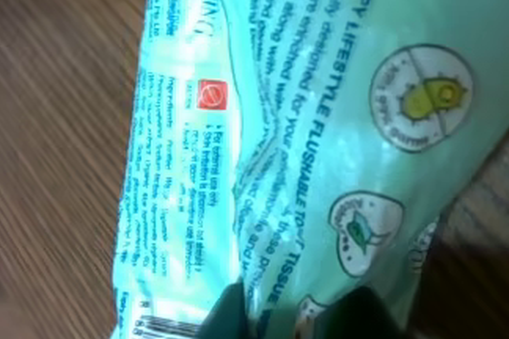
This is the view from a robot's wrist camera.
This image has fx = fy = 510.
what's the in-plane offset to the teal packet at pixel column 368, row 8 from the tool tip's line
0.3 inches to the right and 2.2 inches up should do it.
